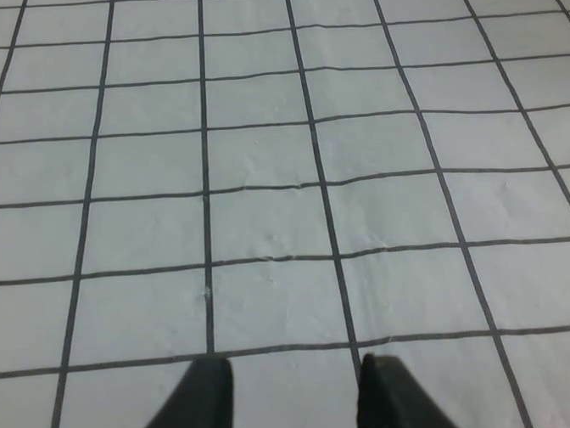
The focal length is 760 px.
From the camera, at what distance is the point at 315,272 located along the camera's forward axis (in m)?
0.304

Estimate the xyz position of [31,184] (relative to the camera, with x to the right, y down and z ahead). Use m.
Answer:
(-0.113, -0.013, 0.341)

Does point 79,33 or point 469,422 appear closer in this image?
point 469,422

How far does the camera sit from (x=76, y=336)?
281mm

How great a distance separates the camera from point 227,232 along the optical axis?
319 mm

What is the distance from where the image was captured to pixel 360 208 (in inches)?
12.96

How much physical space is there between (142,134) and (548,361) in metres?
0.206

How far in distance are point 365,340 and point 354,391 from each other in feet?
0.071

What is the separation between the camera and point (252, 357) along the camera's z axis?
10.78 inches

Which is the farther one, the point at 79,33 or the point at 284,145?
the point at 79,33

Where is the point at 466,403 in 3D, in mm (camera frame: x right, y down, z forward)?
(61, 64, 261)

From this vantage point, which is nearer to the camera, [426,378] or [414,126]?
[426,378]

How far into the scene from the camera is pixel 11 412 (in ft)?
0.848

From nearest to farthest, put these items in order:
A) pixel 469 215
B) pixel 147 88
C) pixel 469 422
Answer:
pixel 469 422 → pixel 469 215 → pixel 147 88

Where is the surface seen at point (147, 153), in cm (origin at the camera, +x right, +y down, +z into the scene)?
(-6.4, -2.8, 35.6)

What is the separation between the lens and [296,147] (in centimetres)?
35.9

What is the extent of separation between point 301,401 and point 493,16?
0.275 meters

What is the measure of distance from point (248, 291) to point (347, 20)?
0.678 ft

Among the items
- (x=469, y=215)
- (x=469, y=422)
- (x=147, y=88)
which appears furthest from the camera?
(x=147, y=88)

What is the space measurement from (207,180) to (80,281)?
0.247 feet

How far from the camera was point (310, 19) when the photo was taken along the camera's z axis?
1.443 ft

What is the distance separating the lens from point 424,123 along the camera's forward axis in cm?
37.1

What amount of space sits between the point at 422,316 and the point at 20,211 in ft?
0.573
